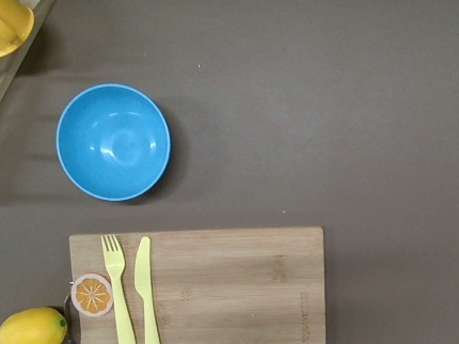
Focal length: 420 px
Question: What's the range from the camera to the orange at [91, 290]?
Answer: 53.8 cm.

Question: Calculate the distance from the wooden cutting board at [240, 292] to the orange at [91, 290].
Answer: 19.5 cm.

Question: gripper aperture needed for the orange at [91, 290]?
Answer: 5.4 cm.

